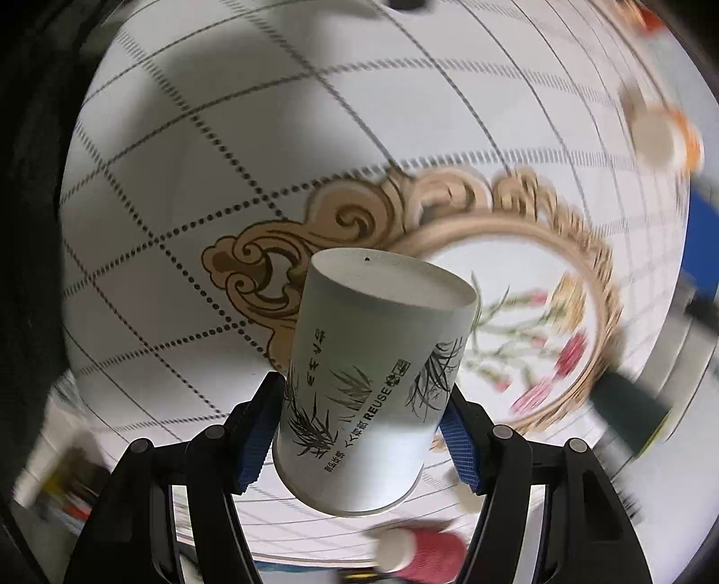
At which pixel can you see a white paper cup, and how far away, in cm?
(x=372, y=386), 6.9 centimeters
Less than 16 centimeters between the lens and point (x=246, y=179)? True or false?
true
